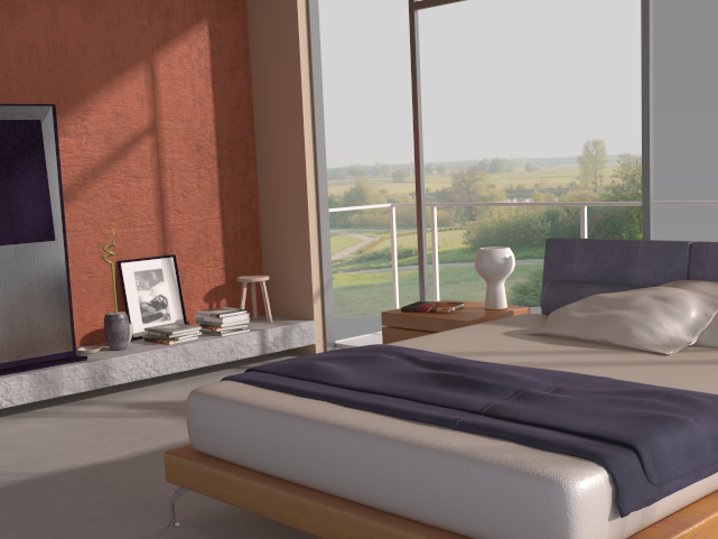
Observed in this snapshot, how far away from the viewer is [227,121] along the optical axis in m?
7.45

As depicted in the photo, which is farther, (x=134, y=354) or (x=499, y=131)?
(x=499, y=131)

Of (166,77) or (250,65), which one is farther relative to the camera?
(250,65)

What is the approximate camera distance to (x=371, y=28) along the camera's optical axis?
78.2 ft

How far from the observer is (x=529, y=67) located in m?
24.2

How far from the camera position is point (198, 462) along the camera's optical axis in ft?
12.3

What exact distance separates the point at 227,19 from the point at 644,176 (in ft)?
11.5

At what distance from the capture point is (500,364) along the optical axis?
3950 millimetres

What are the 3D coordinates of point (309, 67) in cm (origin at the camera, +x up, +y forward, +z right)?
(145, 723, -36)

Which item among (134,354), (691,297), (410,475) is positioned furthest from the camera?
(134,354)

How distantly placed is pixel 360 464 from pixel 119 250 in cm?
416

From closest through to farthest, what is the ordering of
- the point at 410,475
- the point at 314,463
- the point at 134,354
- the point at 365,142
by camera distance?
the point at 410,475, the point at 314,463, the point at 134,354, the point at 365,142

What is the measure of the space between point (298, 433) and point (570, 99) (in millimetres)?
22162

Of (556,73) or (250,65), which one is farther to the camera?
(556,73)

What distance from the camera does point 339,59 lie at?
78.3 feet

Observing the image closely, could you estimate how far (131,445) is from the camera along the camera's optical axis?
204 inches

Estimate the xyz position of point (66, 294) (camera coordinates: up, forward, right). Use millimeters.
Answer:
(-153, 6109, -1803)

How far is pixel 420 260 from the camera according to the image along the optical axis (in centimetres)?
670

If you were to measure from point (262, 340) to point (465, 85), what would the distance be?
1809cm

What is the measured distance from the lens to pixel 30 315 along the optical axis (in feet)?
19.5

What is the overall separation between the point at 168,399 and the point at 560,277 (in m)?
2.56

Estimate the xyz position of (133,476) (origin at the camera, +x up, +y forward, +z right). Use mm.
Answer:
(-974, 4626, -1058)

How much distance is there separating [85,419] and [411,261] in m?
19.0
